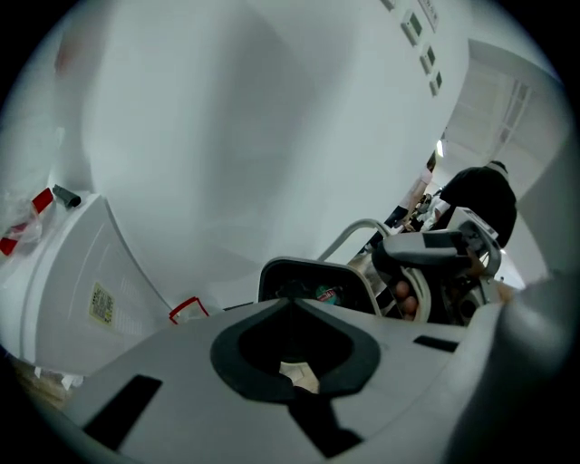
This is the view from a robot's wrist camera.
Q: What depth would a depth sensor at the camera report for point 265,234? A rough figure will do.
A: 41 cm
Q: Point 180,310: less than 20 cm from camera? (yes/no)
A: No
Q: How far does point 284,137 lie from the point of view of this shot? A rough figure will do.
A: 23 cm
